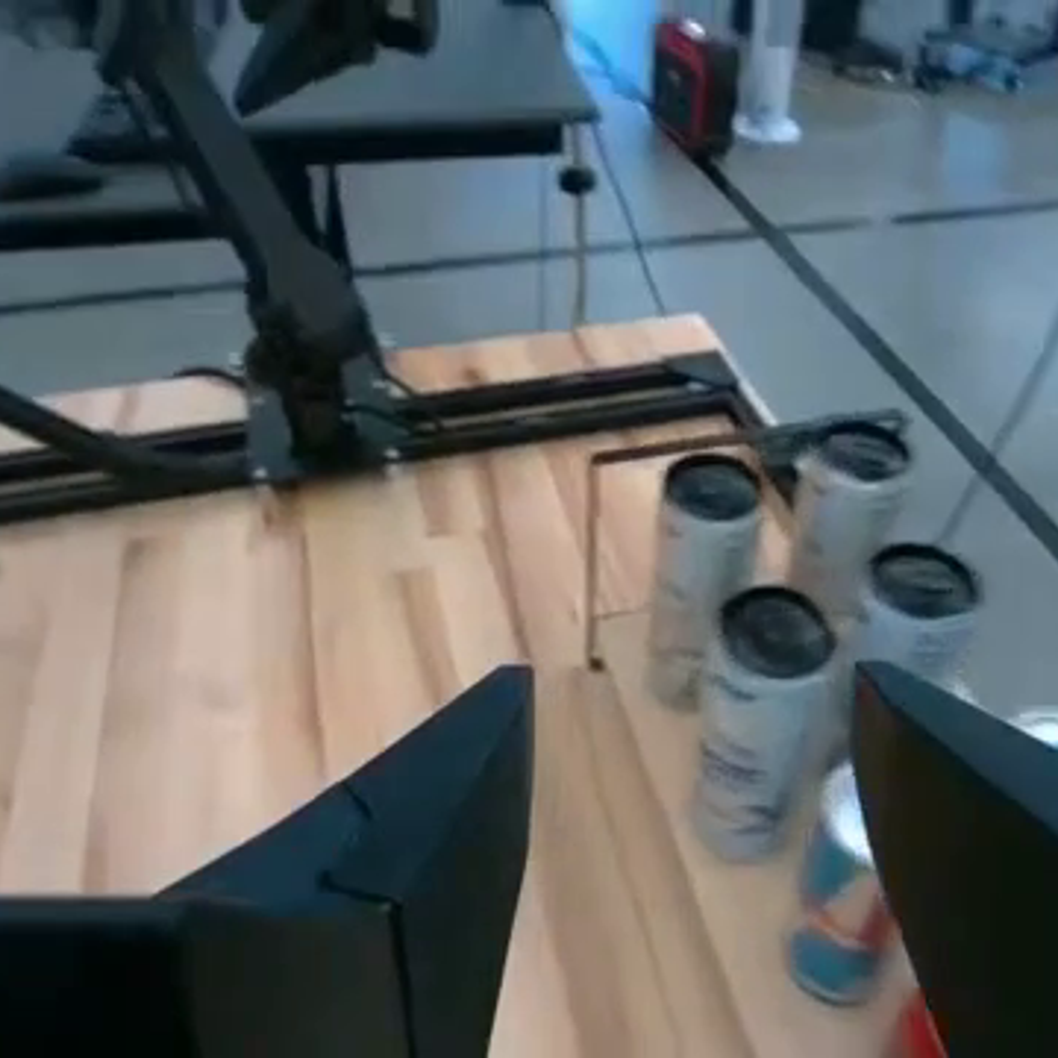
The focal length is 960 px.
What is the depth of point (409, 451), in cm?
82.6
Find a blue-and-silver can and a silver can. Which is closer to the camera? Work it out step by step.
Blue-and-silver can: pixel (839, 938), depth ≈ 42.3 cm
Silver can: pixel (850, 471), depth ≈ 52.5 cm
Comparison: 42.3 < 52.5
Closer to the camera: blue-and-silver can
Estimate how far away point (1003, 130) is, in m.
3.80
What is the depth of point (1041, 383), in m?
2.49
